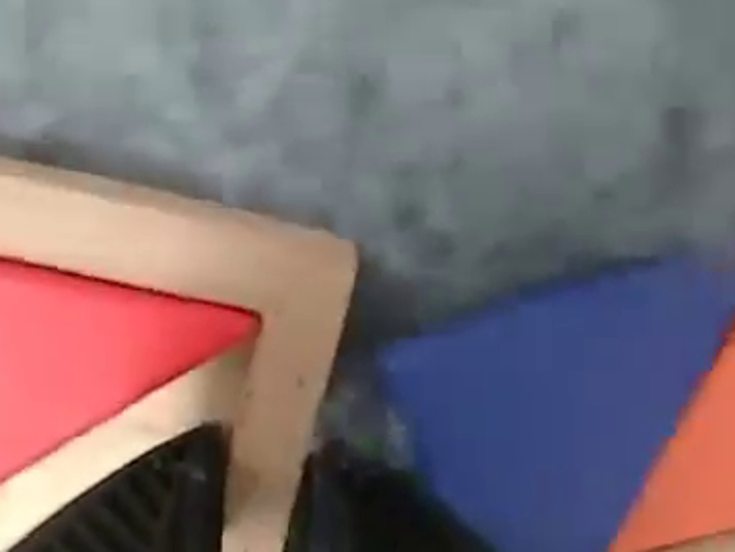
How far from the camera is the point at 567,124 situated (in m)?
0.11

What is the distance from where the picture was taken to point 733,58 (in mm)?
107

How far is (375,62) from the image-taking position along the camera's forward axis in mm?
106

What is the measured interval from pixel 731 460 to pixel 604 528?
0.02m

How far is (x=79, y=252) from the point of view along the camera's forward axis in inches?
4.26

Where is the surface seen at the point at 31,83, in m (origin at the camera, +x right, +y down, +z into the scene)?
(-0.039, -0.022, 0.106)

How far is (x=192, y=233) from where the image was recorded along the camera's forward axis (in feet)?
0.36

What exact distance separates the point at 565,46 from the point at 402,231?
2.7cm

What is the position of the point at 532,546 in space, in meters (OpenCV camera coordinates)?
(0.021, 0.035, 0.120)

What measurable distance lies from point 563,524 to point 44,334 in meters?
0.07

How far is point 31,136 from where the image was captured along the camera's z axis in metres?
0.11

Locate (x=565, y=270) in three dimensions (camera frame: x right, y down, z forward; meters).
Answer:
(0.024, -0.001, 0.113)

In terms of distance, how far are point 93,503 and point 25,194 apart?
0.120 ft

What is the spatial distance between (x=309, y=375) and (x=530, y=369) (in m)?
0.03

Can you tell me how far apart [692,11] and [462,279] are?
0.04m

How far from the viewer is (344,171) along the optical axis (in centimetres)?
10.9

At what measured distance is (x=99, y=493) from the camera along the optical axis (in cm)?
10.7

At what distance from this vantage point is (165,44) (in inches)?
4.12
